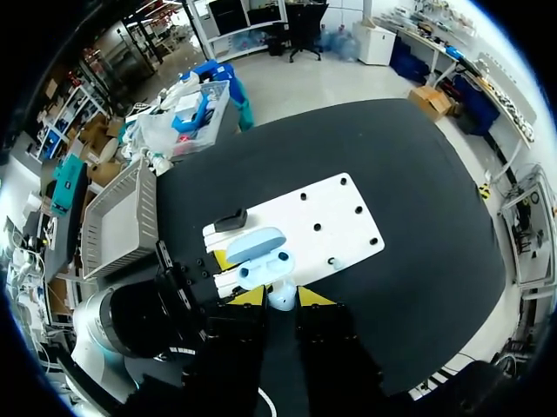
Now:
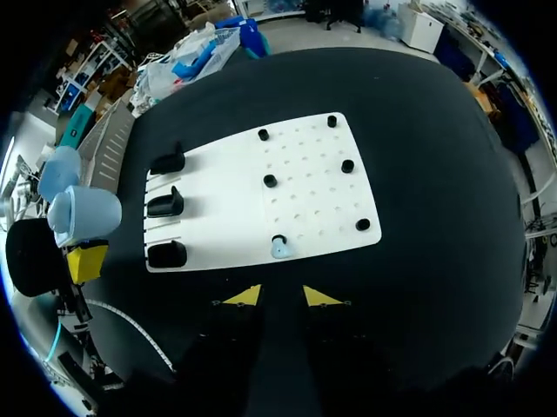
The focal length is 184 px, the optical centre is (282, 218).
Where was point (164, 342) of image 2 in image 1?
hidden
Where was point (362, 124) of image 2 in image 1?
[360, 178]
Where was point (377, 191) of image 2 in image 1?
[378, 220]
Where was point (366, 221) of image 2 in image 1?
[375, 238]
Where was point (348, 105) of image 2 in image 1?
[347, 163]
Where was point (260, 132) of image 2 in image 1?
[301, 195]
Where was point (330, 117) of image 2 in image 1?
[342, 179]
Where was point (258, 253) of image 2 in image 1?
[320, 271]
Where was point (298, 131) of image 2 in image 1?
[325, 192]
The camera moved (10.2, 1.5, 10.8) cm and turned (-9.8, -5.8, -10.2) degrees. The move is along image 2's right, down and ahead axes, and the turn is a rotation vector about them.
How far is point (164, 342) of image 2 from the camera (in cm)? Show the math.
Match in image 1: hidden, so can't triangulate
Depth by eye ≈ 18.9 cm
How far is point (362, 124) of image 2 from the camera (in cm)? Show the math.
Match in image 1: (360, 178)
Lens distortion: too large to triangulate
Depth by eye ≈ 19.2 cm
